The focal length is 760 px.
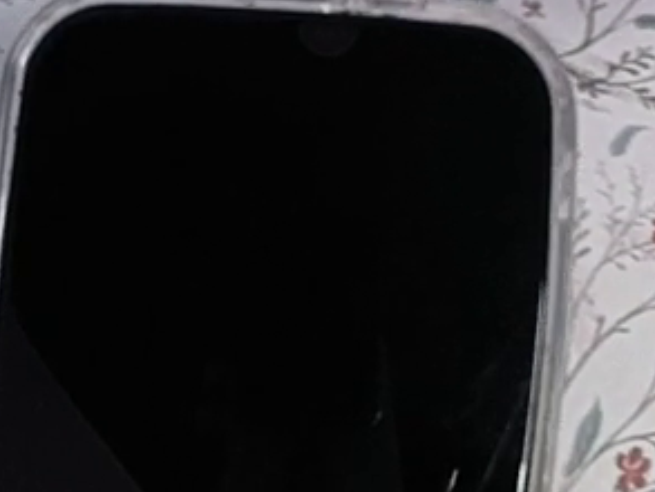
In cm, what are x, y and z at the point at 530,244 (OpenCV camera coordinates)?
(2.6, 0.0, 9.6)

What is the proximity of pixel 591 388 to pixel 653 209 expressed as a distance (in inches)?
2.93

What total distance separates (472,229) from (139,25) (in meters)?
0.05

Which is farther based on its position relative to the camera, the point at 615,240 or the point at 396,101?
the point at 615,240

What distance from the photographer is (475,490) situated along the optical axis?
3.68 inches

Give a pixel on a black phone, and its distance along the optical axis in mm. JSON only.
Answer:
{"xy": [267, 374], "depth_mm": 92}

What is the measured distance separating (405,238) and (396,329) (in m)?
0.01

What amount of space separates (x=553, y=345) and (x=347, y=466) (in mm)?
31

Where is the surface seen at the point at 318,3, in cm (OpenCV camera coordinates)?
(-0.1, -3.1, 9.4)

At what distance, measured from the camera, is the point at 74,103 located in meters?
0.09

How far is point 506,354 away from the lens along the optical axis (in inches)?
3.74

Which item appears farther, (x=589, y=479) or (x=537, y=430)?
(x=589, y=479)

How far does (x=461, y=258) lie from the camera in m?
0.09

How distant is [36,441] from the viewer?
3.51 inches

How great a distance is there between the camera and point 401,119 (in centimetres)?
9.4

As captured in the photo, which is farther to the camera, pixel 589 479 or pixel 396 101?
pixel 589 479

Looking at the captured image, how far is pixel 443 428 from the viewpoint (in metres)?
0.09

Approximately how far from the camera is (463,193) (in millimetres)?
95
